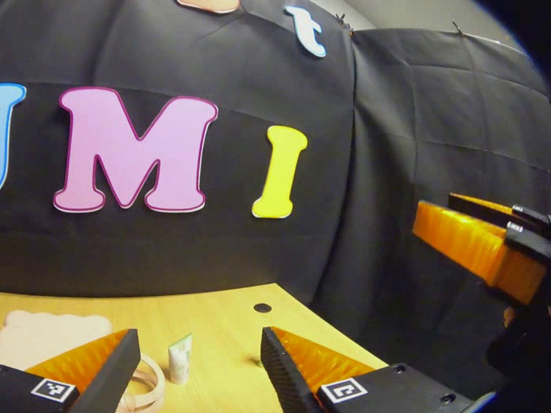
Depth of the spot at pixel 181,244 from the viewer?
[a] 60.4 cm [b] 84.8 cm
a

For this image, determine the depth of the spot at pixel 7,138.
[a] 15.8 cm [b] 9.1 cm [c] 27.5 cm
c

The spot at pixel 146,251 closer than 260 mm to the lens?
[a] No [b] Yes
a

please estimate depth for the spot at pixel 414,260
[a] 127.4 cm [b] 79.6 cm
b

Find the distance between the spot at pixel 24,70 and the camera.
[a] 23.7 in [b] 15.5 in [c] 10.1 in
c

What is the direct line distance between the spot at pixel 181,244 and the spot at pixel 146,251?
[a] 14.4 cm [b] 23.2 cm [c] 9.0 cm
c

